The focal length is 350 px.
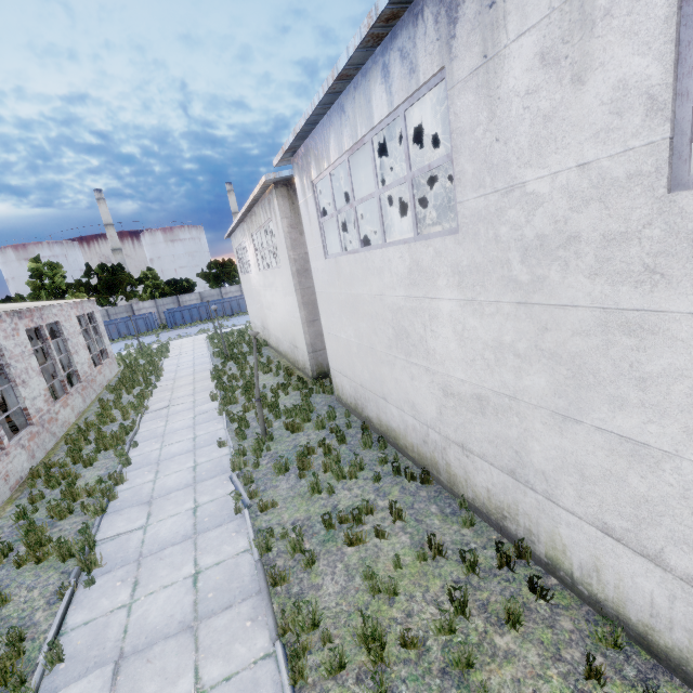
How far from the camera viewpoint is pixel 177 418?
1337cm

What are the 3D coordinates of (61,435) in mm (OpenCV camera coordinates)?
(-11161, 3495, 13555)

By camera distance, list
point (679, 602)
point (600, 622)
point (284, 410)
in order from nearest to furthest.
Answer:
point (679, 602)
point (600, 622)
point (284, 410)

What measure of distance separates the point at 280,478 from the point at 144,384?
47.0 ft

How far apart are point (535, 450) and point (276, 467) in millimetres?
5889

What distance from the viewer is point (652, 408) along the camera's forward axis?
3.26 m

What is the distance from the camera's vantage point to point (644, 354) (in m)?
3.20

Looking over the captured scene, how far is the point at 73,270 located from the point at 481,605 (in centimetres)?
8795

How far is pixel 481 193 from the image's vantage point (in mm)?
4430

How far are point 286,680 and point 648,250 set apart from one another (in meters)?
5.95

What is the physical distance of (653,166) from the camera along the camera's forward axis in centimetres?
281

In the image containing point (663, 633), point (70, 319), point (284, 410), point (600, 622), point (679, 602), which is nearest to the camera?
point (679, 602)

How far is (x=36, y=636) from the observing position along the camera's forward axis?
540 centimetres

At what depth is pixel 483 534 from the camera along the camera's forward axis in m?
5.85

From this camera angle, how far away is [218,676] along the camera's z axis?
443cm

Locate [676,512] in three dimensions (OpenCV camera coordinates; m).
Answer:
(3.13, 1.58, 3.29)

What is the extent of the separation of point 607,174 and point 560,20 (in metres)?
1.49

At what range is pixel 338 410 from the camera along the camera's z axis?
1159cm

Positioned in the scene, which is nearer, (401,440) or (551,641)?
(551,641)

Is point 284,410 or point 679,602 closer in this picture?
point 679,602

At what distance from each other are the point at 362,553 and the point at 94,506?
248 inches

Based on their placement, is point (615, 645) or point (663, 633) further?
point (615, 645)

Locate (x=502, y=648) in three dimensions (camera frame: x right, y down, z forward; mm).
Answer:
(1900, 3661, 4207)
